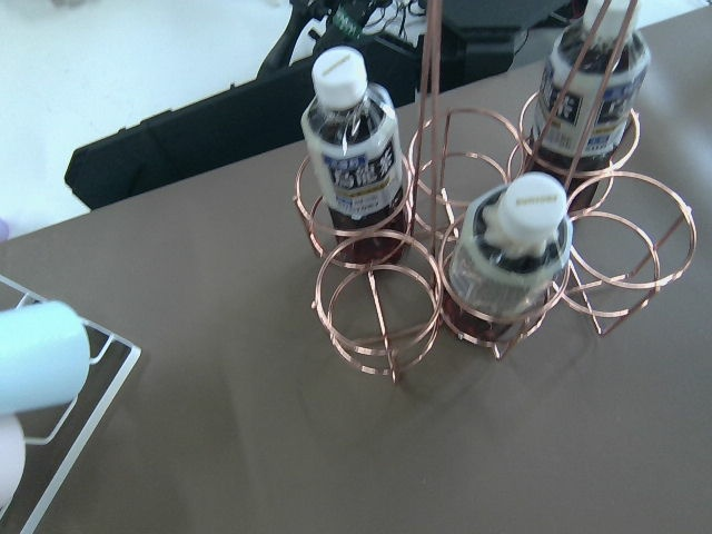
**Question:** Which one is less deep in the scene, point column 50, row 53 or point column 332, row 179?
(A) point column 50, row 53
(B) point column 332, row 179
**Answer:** (B)

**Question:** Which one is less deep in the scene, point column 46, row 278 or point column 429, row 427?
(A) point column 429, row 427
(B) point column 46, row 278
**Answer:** (A)

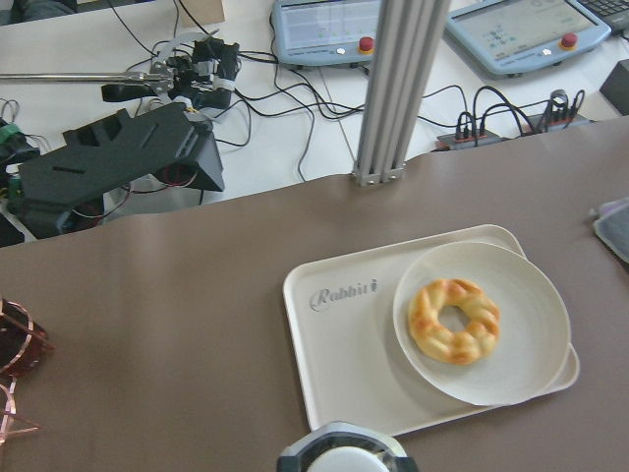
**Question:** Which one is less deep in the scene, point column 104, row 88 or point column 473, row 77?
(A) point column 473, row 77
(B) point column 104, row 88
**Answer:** (B)

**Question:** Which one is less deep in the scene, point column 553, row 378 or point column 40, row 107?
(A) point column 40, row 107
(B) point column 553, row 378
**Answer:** (B)

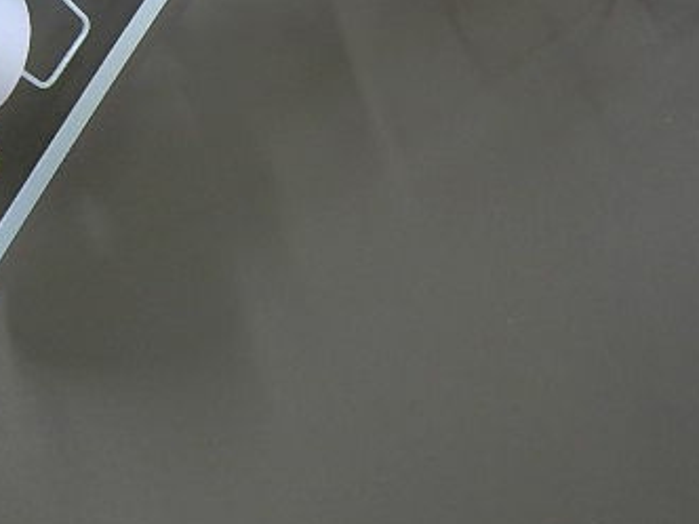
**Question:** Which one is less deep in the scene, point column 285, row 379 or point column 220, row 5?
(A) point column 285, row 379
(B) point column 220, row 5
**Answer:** (A)

